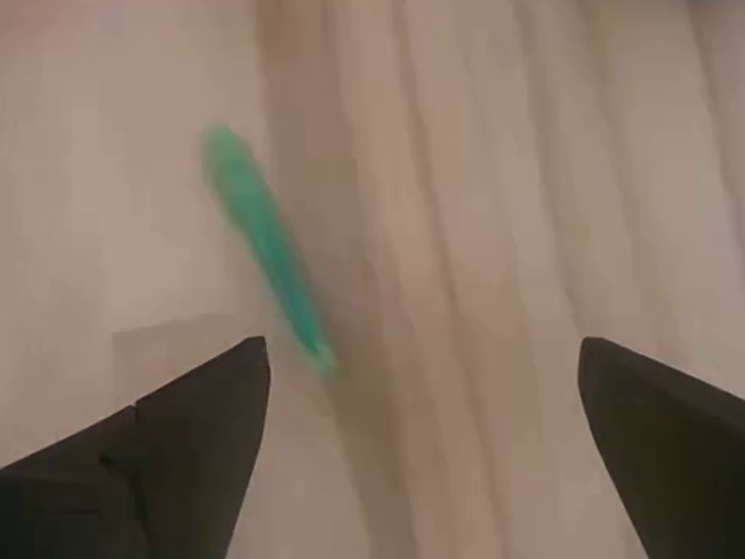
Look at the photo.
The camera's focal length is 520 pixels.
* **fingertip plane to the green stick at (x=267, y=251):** 7.0 centimeters
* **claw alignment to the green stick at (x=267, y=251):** Left: 4.8 centimeters, up: 0.1 centimeters
